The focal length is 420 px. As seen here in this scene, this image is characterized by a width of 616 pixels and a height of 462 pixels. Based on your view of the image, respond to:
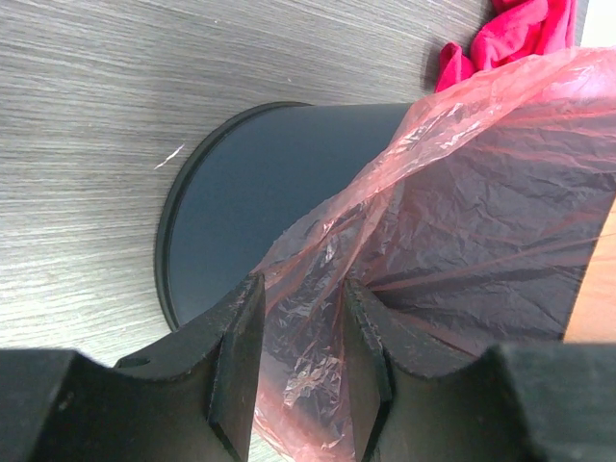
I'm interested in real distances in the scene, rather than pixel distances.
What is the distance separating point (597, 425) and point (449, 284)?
88 millimetres

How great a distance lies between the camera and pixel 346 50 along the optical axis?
35.5 cm

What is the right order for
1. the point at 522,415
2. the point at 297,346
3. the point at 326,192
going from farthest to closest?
the point at 326,192
the point at 297,346
the point at 522,415

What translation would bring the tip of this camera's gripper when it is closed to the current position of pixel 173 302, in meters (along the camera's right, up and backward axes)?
(-0.085, -0.028, -0.119)

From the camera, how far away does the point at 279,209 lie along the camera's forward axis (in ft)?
0.646

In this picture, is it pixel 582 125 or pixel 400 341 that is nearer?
pixel 400 341

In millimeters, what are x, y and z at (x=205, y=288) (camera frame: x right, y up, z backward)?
(-57, -32, -233)

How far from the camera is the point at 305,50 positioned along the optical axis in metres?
0.327

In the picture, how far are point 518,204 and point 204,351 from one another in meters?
0.091

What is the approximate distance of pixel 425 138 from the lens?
0.131 metres

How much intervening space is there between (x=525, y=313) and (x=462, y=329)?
0.053 feet

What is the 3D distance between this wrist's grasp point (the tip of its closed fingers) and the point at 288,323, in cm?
1.7

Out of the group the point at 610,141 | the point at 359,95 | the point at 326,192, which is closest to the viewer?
the point at 610,141

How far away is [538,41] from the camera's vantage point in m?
0.466

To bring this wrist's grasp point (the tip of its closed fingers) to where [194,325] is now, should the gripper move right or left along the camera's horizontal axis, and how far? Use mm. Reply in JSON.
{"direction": "left", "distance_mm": 24}

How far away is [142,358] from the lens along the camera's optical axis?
0.075 meters

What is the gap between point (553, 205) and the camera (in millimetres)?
110

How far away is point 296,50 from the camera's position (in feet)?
1.056

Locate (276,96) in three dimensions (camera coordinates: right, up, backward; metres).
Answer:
(-0.024, 0.103, -0.318)

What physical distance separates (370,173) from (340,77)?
0.816 ft

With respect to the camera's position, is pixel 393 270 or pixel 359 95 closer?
pixel 393 270

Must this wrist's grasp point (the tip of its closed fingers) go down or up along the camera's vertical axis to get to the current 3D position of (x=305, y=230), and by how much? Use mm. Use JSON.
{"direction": "up", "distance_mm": 19}

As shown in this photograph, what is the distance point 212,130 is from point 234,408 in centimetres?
23.3

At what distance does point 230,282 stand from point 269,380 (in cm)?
7.8

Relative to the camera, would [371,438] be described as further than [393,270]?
No

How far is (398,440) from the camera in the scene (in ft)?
0.199

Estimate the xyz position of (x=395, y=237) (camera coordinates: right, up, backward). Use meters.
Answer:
(0.028, -0.002, -0.132)
